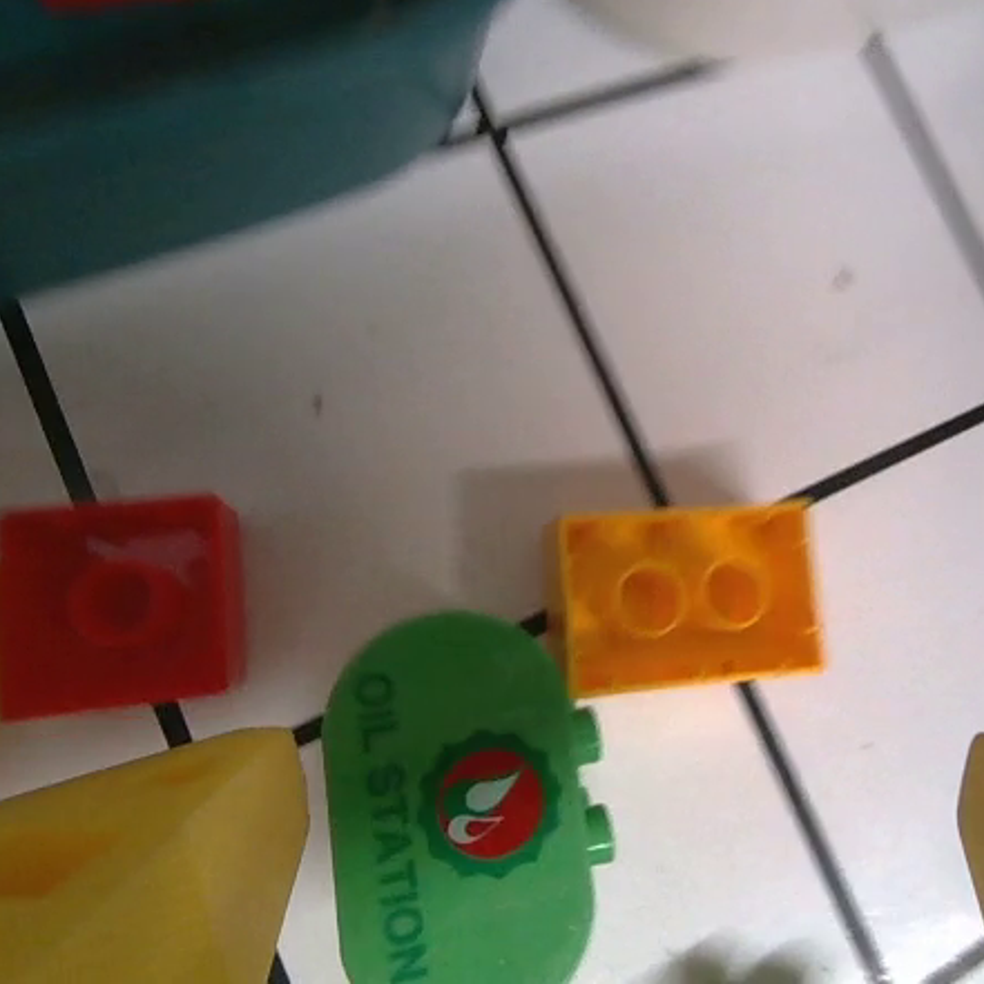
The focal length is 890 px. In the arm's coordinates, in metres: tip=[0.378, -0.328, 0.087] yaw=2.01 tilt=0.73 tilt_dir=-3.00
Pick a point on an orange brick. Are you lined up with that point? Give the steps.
Orange brick: pixel (690, 599)
Going straight down, the gripper lands at: (552, 736)
Offset right in the picture ≈ 0.026 m
Offset up in the picture ≈ 0.022 m
Picture right, in the arm's axes = (cos(yaw), sin(yaw)) = (cos(2.01), sin(2.01)) = (-0.425, 0.905)
Picture up, in the arm's axes = (-sin(yaw), cos(yaw)) = (-0.905, -0.425)
Move = offset right * picture right + offset up * picture up = 0.026 * (-0.425, 0.905) + 0.022 * (-0.905, -0.425) = (-0.031, 0.014) m
New position = tip + move = (0.378, -0.328) + (-0.031, 0.014) = (0.347, -0.314) m
Length of the move = sqrt((-0.031)^2 + 0.014^2) = 0.034 m
Lined up (within 0.02 m)? 0.034 >= 0.02, so no
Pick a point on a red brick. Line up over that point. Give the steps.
Red brick: pixel (121, 603)
Going straight down, the gripper lands at: (552, 736)
Offset right in the picture ≈ -0.068 m
Offset up in the picture ≈ 0.020 m
Picture right, in the arm's axes = (cos(yaw), sin(yaw)) = (cos(2.01), sin(2.01)) = (-0.425, 0.905)
Picture up, in the arm's axes = (-sin(yaw), cos(yaw)) = (-0.905, -0.425)
Move = offset right * picture right + offset up * picture up = -0.068 * (-0.425, 0.905) + 0.020 * (-0.905, -0.425) = (0.011, -0.070) m
New position = tip + move = (0.378, -0.328) + (0.011, -0.070) = (0.389, -0.398) m
Length of the move = sqrt(0.011^2 + (-0.070)^2) = 0.071 m
Lined up before moving (within 0.02 m)? 0.071 >= 0.02, so no
